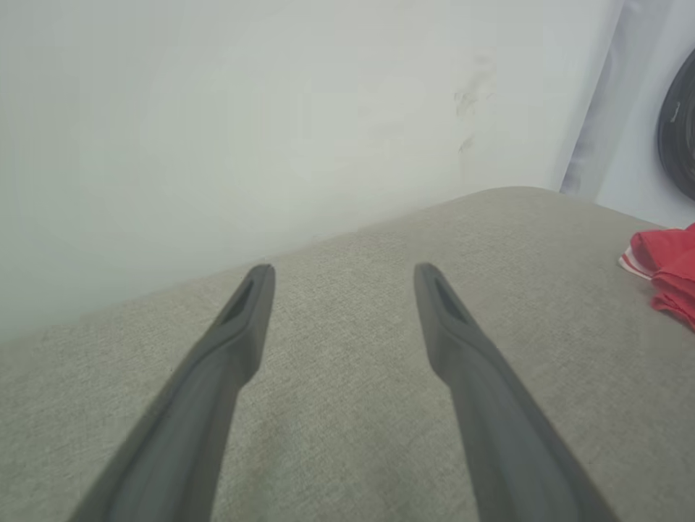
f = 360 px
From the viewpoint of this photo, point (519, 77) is 65.9 centimetres away.
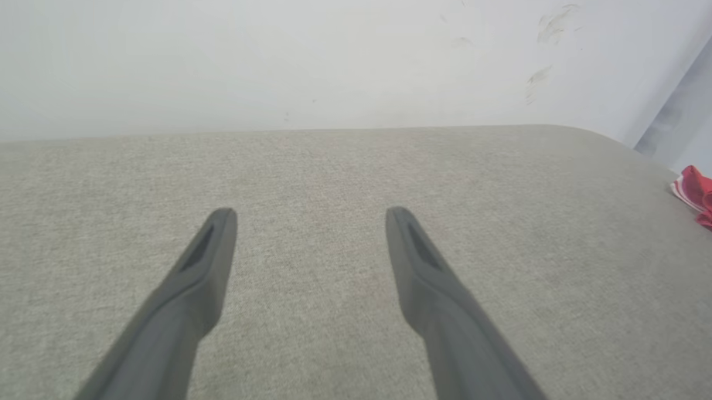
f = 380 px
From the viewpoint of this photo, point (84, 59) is 38.6 centimetres away.
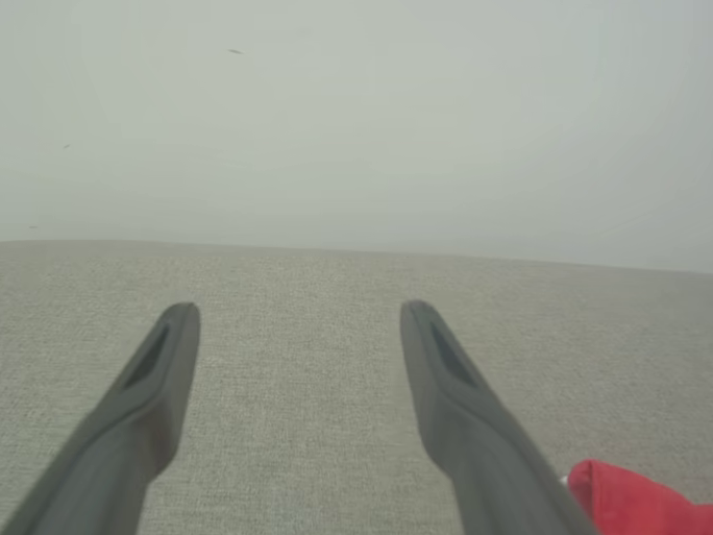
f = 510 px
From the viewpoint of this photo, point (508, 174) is 65.7 centimetres away.
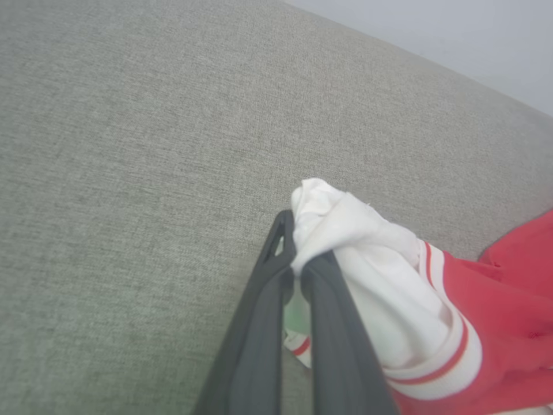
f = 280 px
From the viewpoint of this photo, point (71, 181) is 15.1 centimetres away.
